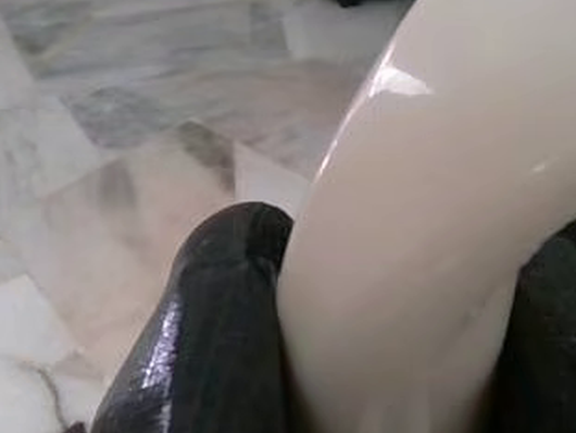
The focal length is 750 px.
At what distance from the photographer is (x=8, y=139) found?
1.369m

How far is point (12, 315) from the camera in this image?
1.049 metres

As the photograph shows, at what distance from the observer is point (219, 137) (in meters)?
1.359

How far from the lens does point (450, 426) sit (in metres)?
0.072

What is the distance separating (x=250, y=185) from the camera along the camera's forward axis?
125.4 centimetres

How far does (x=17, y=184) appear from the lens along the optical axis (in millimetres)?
1271

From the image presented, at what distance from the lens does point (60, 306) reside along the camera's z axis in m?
1.060

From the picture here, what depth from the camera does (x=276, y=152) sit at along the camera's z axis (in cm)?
132.3
